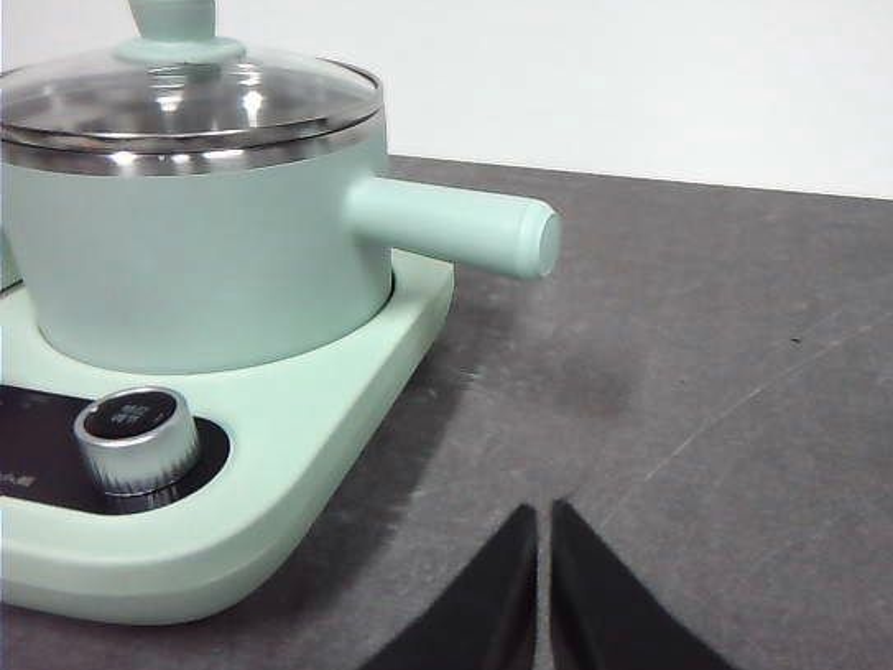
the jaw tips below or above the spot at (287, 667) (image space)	above
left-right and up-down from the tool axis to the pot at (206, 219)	11.9 centimeters left, 2.0 centimeters up
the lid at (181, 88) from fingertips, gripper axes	13.2 centimeters left, 6.3 centimeters up, 18.6 centimeters forward
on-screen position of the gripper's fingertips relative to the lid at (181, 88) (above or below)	below
